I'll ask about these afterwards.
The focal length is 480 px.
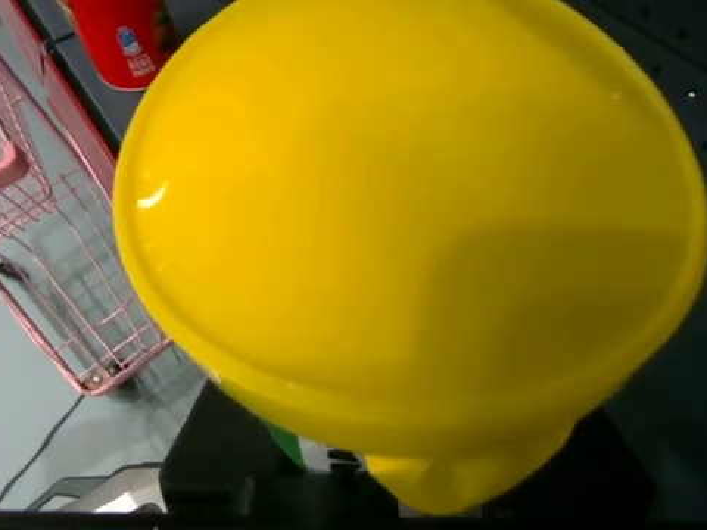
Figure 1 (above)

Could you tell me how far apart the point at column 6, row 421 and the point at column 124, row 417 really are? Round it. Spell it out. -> One foot.
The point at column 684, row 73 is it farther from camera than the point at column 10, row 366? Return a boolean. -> False
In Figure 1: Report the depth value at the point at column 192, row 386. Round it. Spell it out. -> Four feet.
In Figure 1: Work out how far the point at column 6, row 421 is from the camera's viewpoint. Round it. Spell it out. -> Four feet.
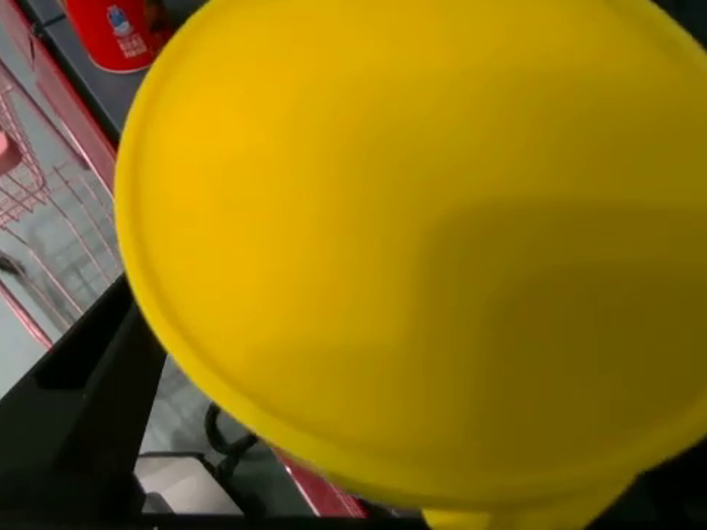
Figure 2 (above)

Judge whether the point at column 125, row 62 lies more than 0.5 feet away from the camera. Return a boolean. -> True
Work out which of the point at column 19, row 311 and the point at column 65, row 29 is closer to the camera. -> The point at column 65, row 29.
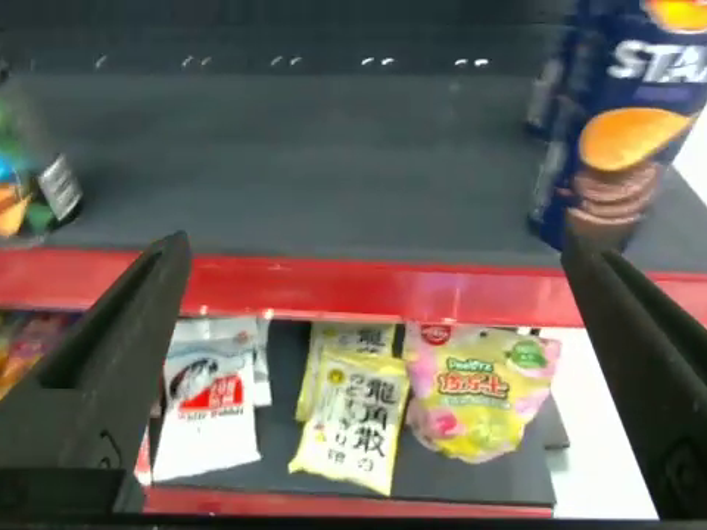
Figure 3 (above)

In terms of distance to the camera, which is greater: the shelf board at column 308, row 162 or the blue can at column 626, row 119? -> The shelf board.
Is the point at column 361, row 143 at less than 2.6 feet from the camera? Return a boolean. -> True
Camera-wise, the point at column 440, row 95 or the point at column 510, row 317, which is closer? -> The point at column 510, row 317.
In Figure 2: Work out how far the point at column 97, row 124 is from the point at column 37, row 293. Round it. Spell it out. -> Four feet.
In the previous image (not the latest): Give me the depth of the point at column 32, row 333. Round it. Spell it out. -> Four feet.
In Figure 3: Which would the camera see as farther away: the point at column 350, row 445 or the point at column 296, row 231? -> The point at column 350, row 445.
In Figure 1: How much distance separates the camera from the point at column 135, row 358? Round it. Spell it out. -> Four feet.
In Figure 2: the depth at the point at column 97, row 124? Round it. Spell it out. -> One foot.
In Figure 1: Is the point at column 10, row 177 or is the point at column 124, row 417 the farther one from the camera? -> The point at column 124, row 417.
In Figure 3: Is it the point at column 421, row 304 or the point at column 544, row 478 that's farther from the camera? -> The point at column 544, row 478.
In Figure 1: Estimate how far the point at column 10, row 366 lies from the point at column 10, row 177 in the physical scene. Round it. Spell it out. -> Three feet.
